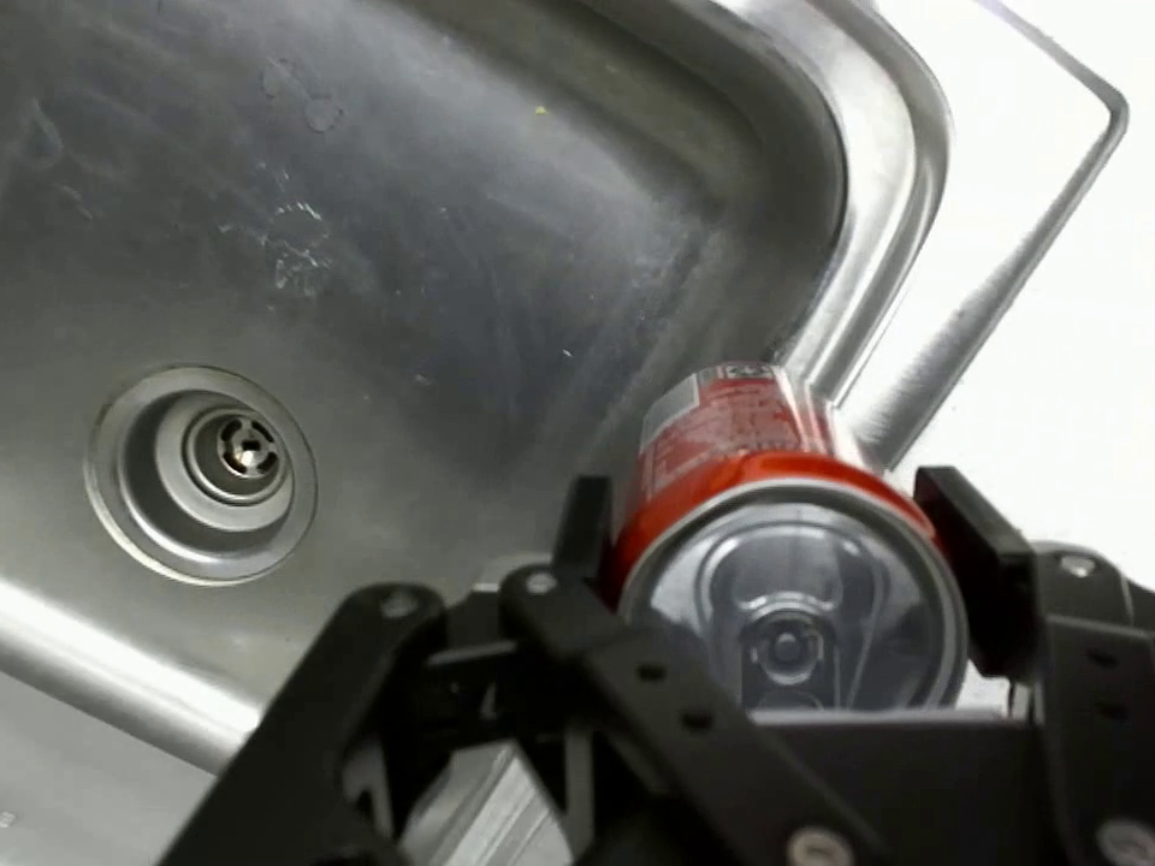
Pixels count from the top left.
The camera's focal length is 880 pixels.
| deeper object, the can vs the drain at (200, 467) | the drain |
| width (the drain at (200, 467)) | 11.2cm |
